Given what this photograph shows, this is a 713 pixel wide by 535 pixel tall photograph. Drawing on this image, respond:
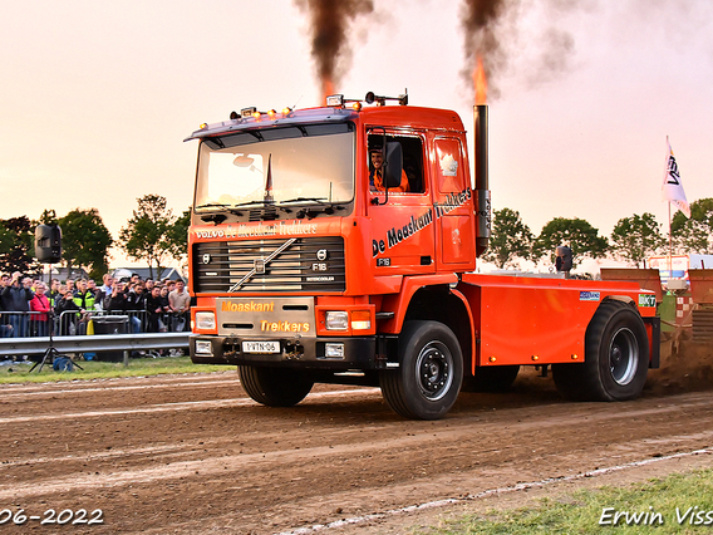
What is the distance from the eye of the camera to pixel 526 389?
13400 millimetres

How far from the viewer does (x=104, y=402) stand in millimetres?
11149

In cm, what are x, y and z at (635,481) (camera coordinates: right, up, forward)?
(206, -158, 669)

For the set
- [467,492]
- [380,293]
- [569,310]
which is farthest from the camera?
[569,310]

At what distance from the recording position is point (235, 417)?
32.7 ft

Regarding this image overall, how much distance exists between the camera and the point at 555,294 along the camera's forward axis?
1130 centimetres

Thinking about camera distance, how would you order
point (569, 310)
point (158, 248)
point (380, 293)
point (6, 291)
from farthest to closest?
point (158, 248), point (6, 291), point (569, 310), point (380, 293)

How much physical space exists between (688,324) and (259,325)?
31.4 feet

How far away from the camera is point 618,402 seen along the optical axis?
12.0m

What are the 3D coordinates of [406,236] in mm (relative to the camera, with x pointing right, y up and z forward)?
(525, 326, 9572)

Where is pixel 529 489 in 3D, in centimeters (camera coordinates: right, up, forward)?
(123, -158, 643)

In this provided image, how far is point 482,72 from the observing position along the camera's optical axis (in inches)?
500

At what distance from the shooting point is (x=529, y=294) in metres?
10.9

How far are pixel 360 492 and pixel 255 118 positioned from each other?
5066 mm

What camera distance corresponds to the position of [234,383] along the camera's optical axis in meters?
13.9

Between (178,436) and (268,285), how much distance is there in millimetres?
1934

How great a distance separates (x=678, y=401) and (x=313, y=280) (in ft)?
18.2

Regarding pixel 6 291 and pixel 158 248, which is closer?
pixel 6 291

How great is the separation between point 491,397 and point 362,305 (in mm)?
4069

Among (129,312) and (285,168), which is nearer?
(285,168)

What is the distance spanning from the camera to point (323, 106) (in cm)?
989

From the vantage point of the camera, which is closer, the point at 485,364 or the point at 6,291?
the point at 485,364

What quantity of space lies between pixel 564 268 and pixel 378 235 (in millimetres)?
3883
